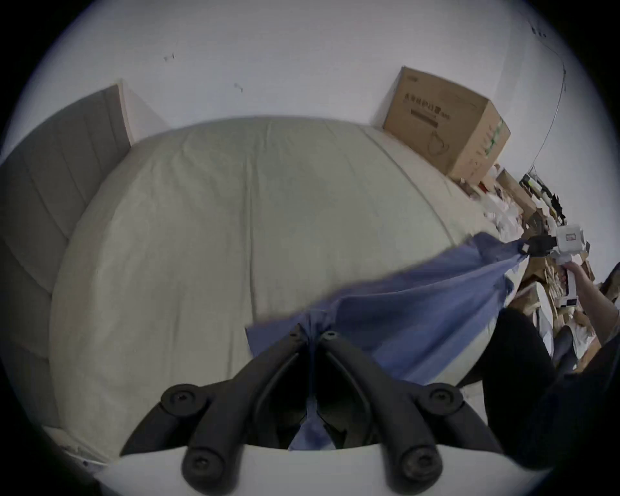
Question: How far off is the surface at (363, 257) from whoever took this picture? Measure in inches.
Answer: I'd say 11.8 inches.

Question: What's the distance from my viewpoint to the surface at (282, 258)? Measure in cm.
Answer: It's about 27.2 centimetres away.

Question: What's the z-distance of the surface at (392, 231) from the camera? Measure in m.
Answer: The camera is 0.355 metres from the surface at (392, 231).

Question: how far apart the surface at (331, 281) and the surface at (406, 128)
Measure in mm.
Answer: Looks like 1149 millimetres.

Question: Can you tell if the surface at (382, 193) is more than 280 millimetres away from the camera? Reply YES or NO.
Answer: YES

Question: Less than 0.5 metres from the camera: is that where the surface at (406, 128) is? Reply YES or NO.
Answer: NO

